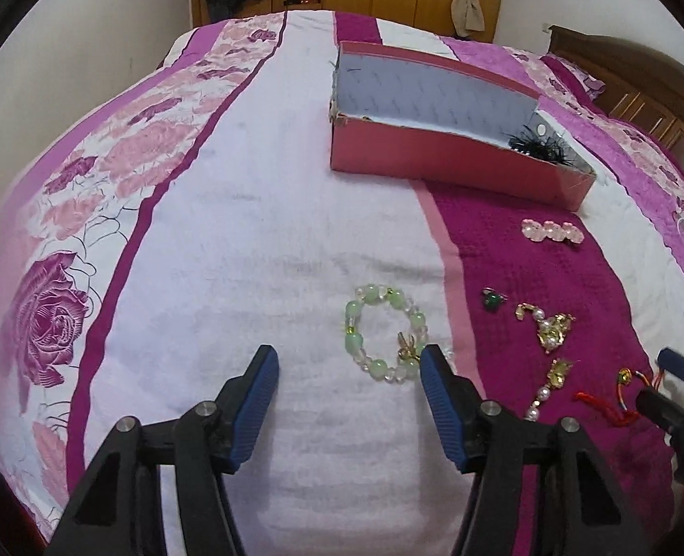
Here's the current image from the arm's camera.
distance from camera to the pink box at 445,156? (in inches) 7.5 in
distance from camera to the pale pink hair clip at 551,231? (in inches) 7.2 in
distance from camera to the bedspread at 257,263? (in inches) 5.9 in
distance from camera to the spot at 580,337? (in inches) 5.3 in
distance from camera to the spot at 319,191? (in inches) 7.5 in
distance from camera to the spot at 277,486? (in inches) 3.5 in
